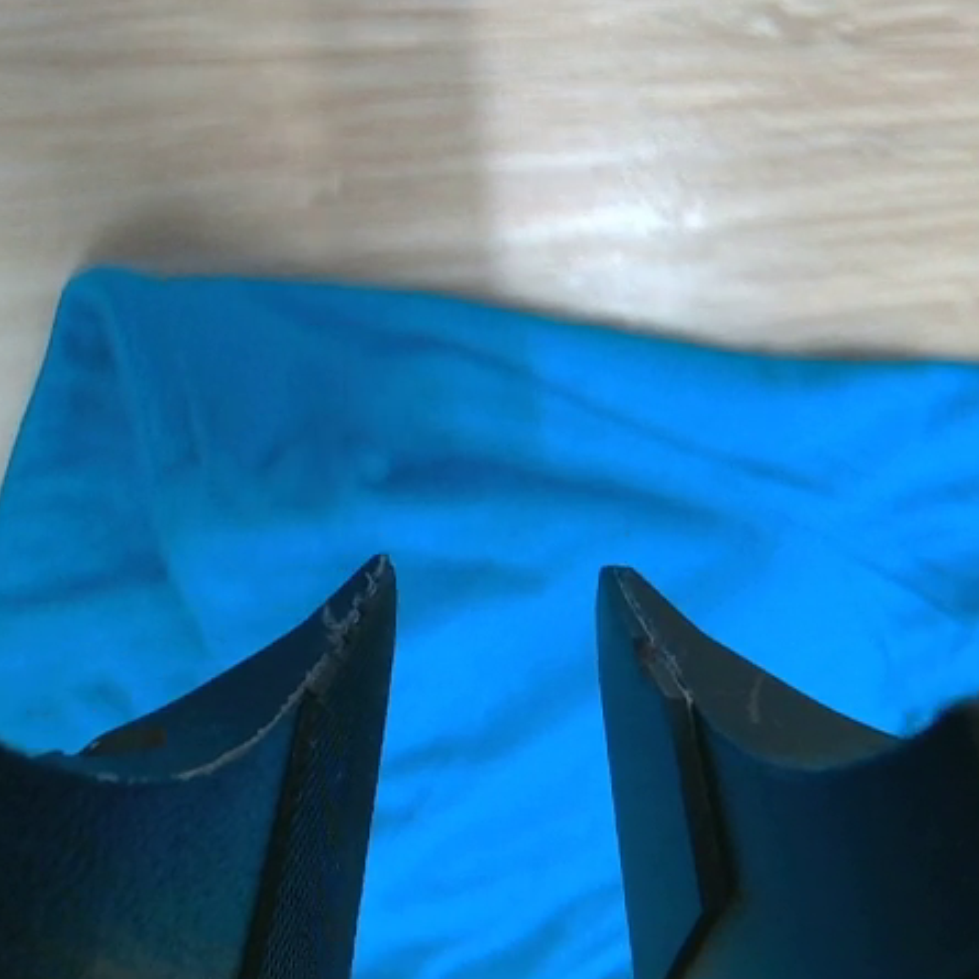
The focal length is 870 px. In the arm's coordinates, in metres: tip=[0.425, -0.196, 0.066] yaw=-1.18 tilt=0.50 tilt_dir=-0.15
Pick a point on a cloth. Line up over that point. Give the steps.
Cloth: pixel (911, 537)
Spot straight below the gripper: (451, 477)
Offset right in the image: about 0.122 m
Offset up in the image: about -0.033 m
Image right, in the arm's axes = (cos(yaw), sin(yaw)) = (cos(-1.18), sin(-1.18)) = (0.381, -0.925)
Image up, in the arm's axes = (-sin(yaw), cos(yaw)) = (0.925, 0.381)
Move = offset right * image right + offset up * image up = 0.122 * (0.381, -0.925) + (-0.033) * (0.925, 0.381) = (0.016, -0.125) m
Target = tip + move = (0.425, -0.196) + (0.016, -0.125) = (0.441, -0.321) m
Distance to move = sqrt(0.016^2 + (-0.125)^2) = 0.126 m
Already lined up (within 0.02 m)? 0.126 >= 0.02, so no
